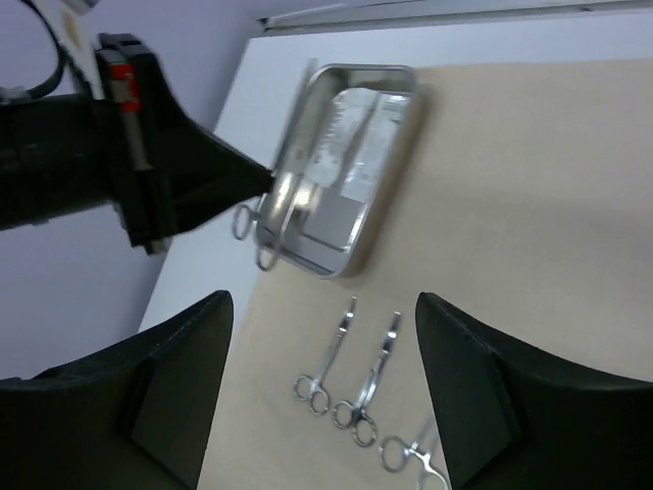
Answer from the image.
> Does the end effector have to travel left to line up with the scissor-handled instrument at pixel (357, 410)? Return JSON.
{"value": false}
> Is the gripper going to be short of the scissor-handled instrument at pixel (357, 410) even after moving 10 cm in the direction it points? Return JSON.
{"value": false}
